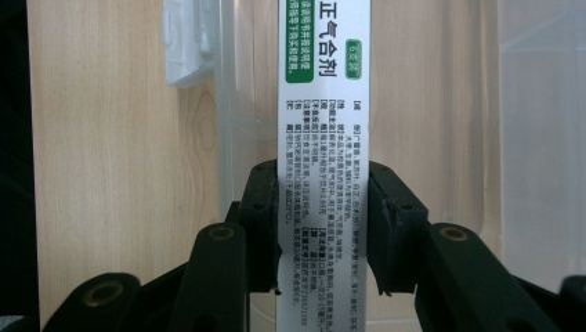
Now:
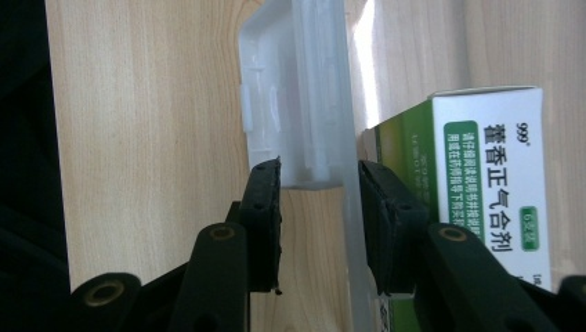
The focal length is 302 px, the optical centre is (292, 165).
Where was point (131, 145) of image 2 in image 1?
[94, 71]
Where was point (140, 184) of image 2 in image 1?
[99, 102]
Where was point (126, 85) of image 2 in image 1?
[91, 22]
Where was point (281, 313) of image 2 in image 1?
[208, 209]
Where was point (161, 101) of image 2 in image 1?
[120, 37]
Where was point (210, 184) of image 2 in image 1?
[157, 105]
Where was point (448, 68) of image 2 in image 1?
hidden
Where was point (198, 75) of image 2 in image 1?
[151, 19]
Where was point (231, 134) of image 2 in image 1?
hidden
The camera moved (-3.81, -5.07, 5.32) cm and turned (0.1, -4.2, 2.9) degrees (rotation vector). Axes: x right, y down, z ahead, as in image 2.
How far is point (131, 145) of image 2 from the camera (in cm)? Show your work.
In image 1: (94, 71)
Lens distortion: small
With the camera's turn undone = (94, 71) rotated by (-0.1, 4.2, -2.9) degrees = (120, 85)
Parallax in y = 85 - 145 = -60 px
Pixels from centre = 85 - 165 = -80 px
Depth = (focal length * move down - pixels from centre * move ahead) / parallax = (302 * (-5.07) - (-80) * 5.32) / (-60) = (-1531.14 - (-425.6)) / (-60) = -1105.54 / (-60) = 18.4 cm
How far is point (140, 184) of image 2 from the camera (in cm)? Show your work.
In image 1: (99, 102)
Lens distortion: small
With the camera's turn undone = (99, 102) rotated by (-0.1, 4.2, -2.9) degrees = (126, 114)
Parallax in y = 114 - 184 = -70 px
Pixels from centre = 114 - 165 = -51 px
Depth = (focal length * move down - pixels from centre * move ahead) / parallax = (302 * (-5.07) - (-51) * 5.32) / (-70) = (-1531.14 - (-271.32)) / (-70) = -1259.82 / (-70) = 18.0 cm
